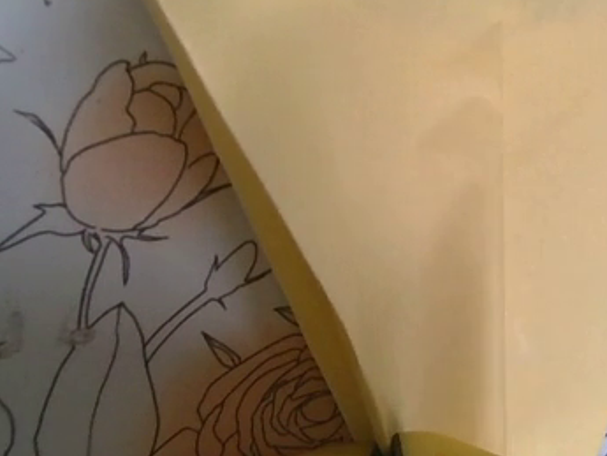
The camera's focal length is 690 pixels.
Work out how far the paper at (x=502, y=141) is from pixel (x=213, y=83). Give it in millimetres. around 39 mm
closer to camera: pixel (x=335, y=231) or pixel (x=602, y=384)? pixel (x=335, y=231)
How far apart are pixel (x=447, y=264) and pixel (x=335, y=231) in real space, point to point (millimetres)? around 17 mm
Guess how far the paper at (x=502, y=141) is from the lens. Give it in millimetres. around 89 mm
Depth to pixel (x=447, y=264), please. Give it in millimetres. around 90 mm
